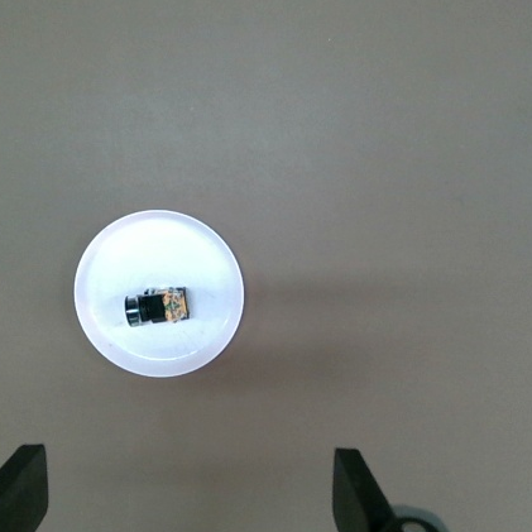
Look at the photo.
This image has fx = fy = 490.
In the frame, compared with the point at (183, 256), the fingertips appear lower.
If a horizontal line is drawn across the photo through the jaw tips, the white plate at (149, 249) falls above it.
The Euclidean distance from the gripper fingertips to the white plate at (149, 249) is 0.40 meters.
